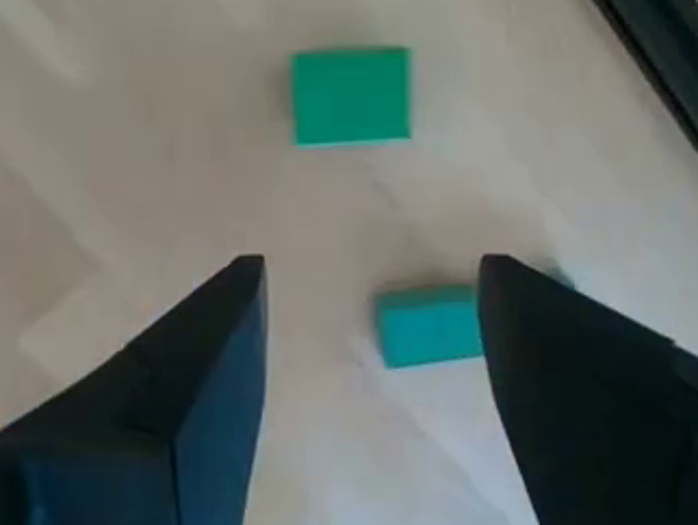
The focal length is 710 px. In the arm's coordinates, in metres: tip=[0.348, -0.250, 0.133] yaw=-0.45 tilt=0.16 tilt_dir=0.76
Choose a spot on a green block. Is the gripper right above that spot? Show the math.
Green block: at (352, 98)
Going straight down, the gripper lands at: (305, 143)
Gap right in the image ~ 0.015 m
Gap up in the image ~ 0.015 m
Image right, in the arm's axes = (cos(yaw), sin(yaw)) = (cos(-0.45), sin(-0.45)) = (0.900, -0.435)
Image up, in the arm's axes = (-sin(yaw), cos(yaw)) = (0.435, 0.900)
Move = gap right * image right + gap up * image up = 0.015 * (0.900, -0.435) + 0.015 * (0.435, 0.900) = (0.020, 0.007) m
Target = tip + move = (0.348, -0.250) + (0.020, 0.007) = (0.368, -0.243) m
Length of the move = sqrt(0.020**2 + 0.007**2) = 0.021 m
Lined up (within 0.02 m)? 0.021 >= 0.02, so no
